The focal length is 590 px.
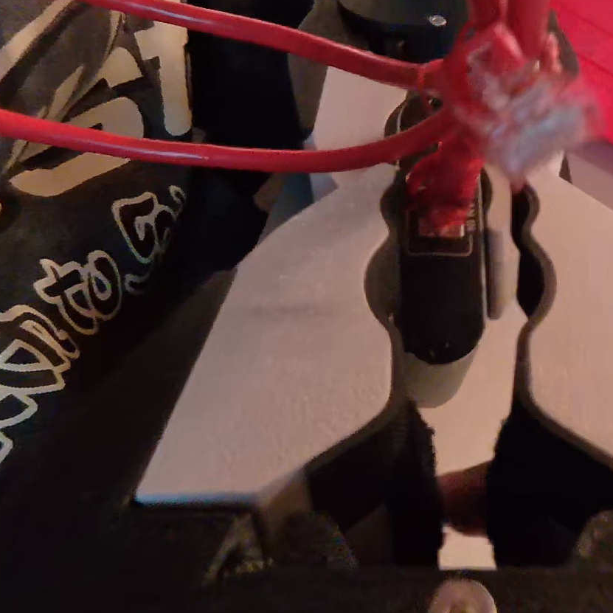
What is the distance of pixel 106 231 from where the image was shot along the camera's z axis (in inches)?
8.94

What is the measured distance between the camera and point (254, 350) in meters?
0.09

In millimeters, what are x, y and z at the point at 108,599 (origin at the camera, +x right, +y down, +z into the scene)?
(-16, 25, 66)

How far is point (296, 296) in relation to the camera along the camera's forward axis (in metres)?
0.09

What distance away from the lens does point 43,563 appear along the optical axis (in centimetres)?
7.0

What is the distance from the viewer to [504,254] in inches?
5.80

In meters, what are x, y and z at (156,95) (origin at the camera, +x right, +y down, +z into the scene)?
(-0.057, -0.088, 0.255)

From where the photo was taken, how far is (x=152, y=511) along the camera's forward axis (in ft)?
0.24

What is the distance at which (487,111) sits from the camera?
0.265 feet

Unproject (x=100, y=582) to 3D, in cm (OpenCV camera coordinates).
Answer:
(-1.7, 2.4, 6.7)

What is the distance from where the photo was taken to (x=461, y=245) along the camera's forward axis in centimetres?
13.5

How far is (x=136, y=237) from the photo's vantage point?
9.27 inches
